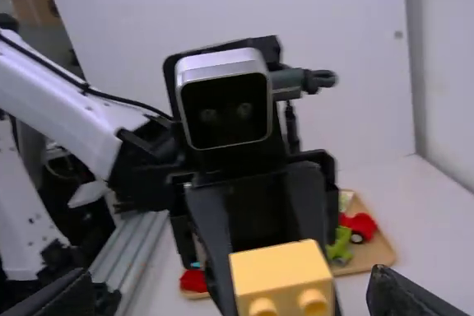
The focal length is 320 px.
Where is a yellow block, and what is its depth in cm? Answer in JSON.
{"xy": [284, 294], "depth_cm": 10.2}
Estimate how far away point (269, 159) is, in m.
0.190
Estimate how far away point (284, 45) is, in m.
0.763
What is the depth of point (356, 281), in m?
0.506
